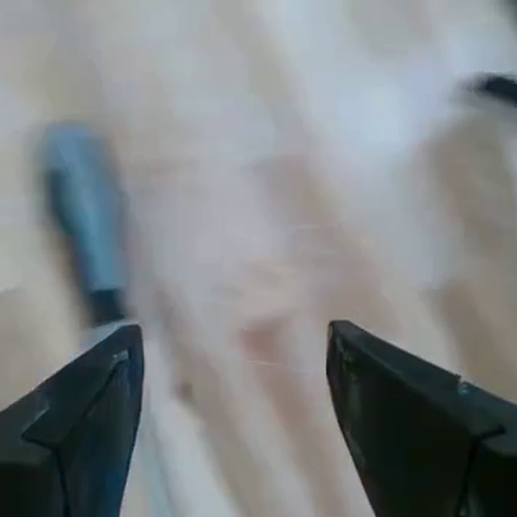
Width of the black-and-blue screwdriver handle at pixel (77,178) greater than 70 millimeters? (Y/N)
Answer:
N.
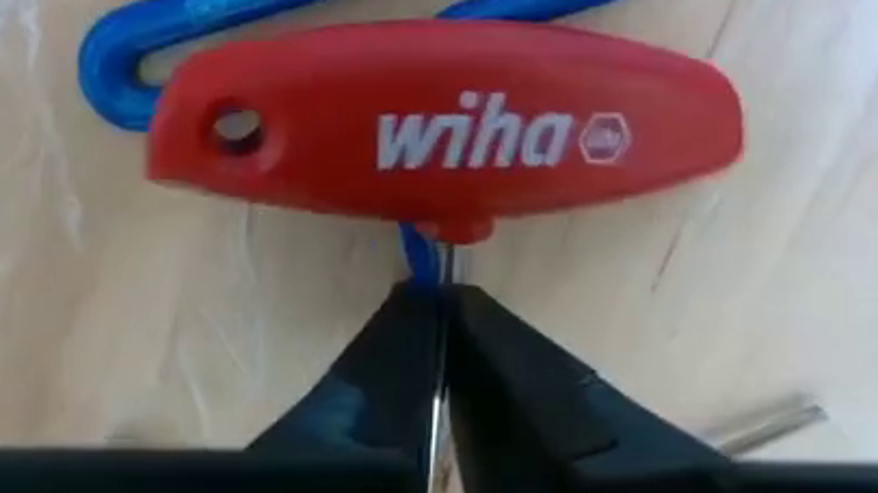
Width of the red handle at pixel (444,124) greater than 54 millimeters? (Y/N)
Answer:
N.
